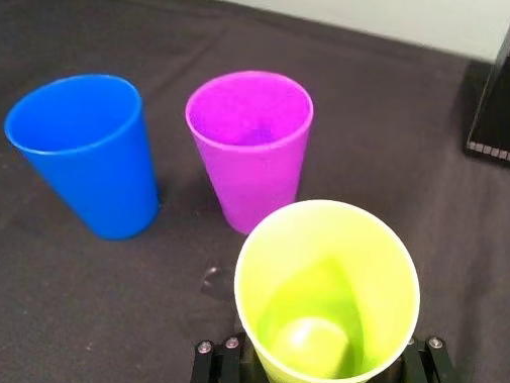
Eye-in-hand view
The breadth of the blue cup at <77, 127> is about 61 millimeters.
The real-world length of the blue cup at <77, 127> comes to approximately 92 millimeters.
Looking at the blue cup at <77, 127> and the yellow-green cup at <328, 284>, what sits nearer the lens is the yellow-green cup.
